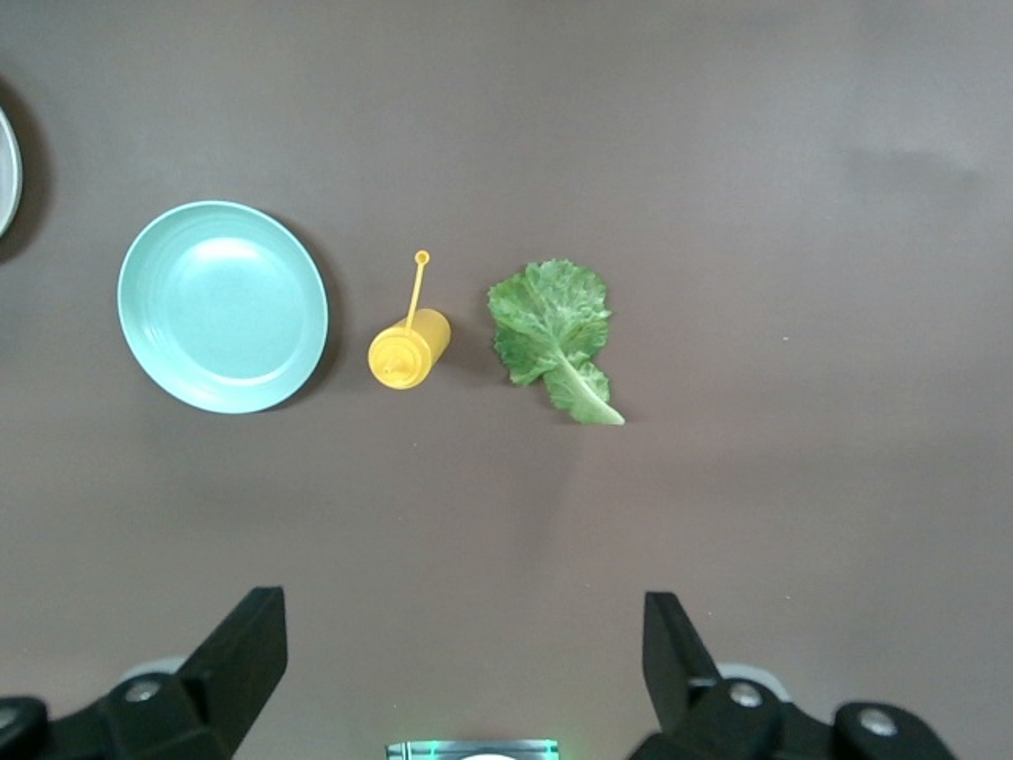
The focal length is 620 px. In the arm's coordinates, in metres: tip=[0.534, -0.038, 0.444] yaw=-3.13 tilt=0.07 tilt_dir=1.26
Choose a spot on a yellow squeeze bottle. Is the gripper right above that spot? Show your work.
Yellow squeeze bottle: pixel (409, 350)
Spot straight below the gripper: (505, 359)
Error right in the image ~ -0.068 m
Error up in the image ~ 0.030 m
Image right, in the arm's axes = (cos(yaw), sin(yaw)) = (cos(-3.13), sin(-3.13)) = (-1.000, -0.012)
Image up, in the arm's axes = (-sin(yaw), cos(yaw)) = (0.012, -1.000)
Move = error right * image right + error up * image up = -0.068 * (-1.000, -0.012) + 0.030 * (0.012, -1.000) = (0.068, -0.029) m
Target = tip + move = (0.534, -0.038) + (0.068, -0.029) = (0.602, -0.067) m
Distance to move = sqrt(0.068**2 + (-0.029)**2) = 0.074 m
Lined up (within 0.02 m)? 0.074 >= 0.02, so no
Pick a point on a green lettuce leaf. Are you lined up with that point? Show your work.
Green lettuce leaf: pixel (548, 326)
Spot straight below the gripper: (505, 359)
Error right in the image ~ 0.041 m
Error up in the image ~ 0.034 m
Image right, in the arm's axes = (cos(yaw), sin(yaw)) = (cos(-3.13), sin(-3.13)) = (-1.000, -0.012)
Image up, in the arm's axes = (-sin(yaw), cos(yaw)) = (0.012, -1.000)
Move = error right * image right + error up * image up = 0.041 * (-1.000, -0.012) + 0.034 * (0.012, -1.000) = (-0.041, -0.034) m
Target = tip + move = (0.534, -0.038) + (-0.041, -0.034) = (0.493, -0.072) m
Distance to move = sqrt((-0.041)**2 + (-0.034)**2) = 0.053 m
Lined up (within 0.02 m)? 0.053 >= 0.02, so no
